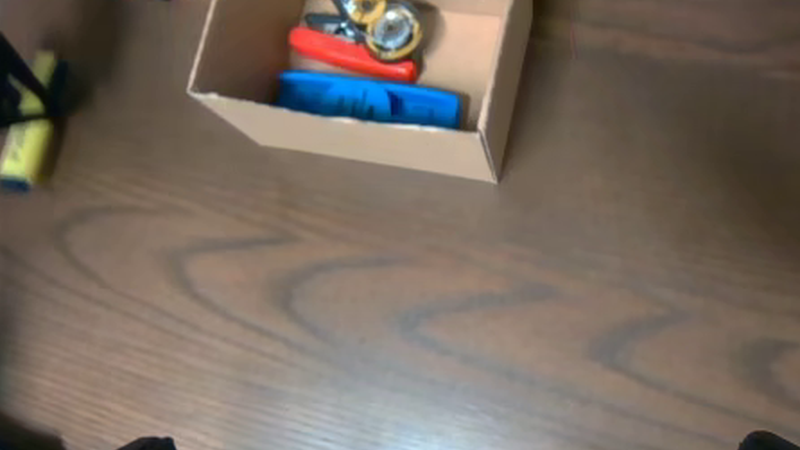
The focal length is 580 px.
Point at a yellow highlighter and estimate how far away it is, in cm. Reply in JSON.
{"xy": [31, 133], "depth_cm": 46.3}
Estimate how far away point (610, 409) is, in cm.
38.5
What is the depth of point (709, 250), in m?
0.391
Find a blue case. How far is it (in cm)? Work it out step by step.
Location: (334, 95)
Opposite edges: (278, 88), (462, 111)
Apparent span = sqrt((462 - 278)**2 + (111 - 88)**2) = 185 px
Physical span ~ 14.4 cm
Depth = focal length * physical span / apparent span = 580 * 14.4 / 185 = 45.1 cm
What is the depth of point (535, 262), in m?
0.408
